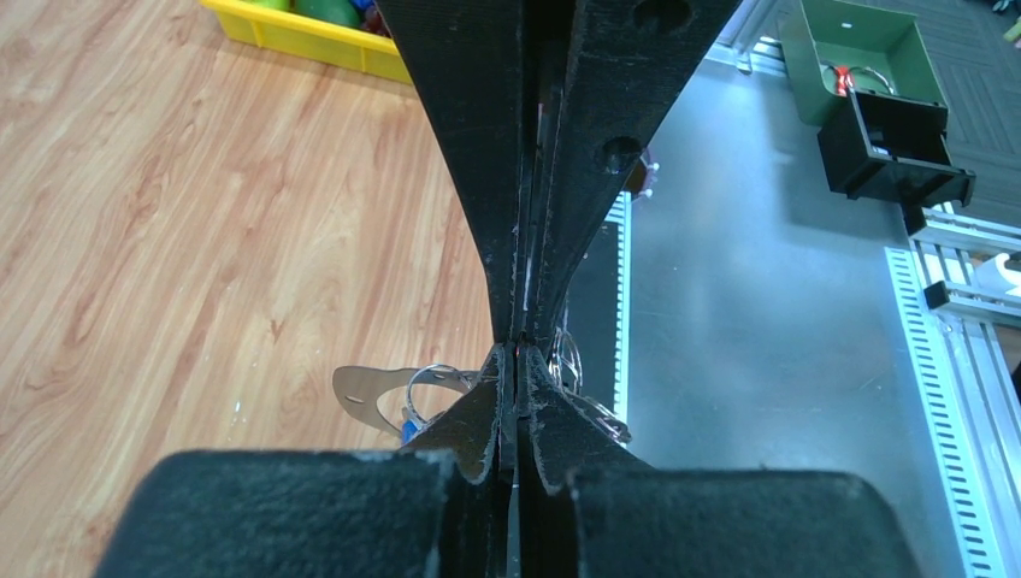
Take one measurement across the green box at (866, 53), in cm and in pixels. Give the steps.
Real size ≈ 20.9 cm
Edge pixels: (786, 67), (923, 44)
Apparent size = √((923 - 786)² + (67 - 44)²) = 139 px
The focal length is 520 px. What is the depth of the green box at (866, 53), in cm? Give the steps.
Depth = focal length · real size / apparent size = 520 · 20.9 / 139 = 78.2 cm
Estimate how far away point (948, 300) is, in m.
0.606
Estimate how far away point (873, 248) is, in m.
0.653
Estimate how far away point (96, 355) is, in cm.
43.8
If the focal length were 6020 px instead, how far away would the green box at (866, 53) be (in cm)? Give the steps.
Depth = focal length · real size / apparent size = 6020 · 20.9 / 139 = 905.2 cm
